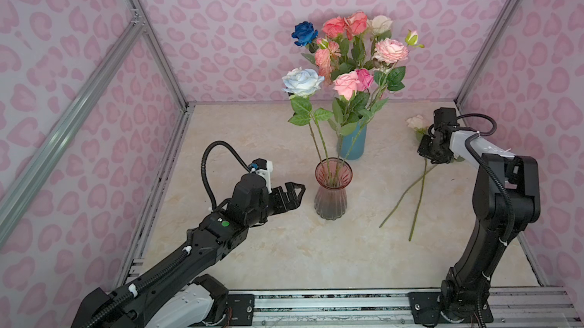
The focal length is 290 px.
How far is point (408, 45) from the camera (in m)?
0.64
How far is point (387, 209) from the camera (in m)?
0.93
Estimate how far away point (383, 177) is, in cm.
99.7
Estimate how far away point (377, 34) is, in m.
0.83
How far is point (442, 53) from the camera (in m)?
1.09
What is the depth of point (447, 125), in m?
0.77
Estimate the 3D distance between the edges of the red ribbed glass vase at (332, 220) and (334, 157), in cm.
20.5
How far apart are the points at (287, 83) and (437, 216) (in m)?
0.65
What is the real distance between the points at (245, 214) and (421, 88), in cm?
93.0
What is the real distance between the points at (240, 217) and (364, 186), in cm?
49.3
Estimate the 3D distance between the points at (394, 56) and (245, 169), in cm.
44.2
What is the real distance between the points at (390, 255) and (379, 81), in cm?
51.2
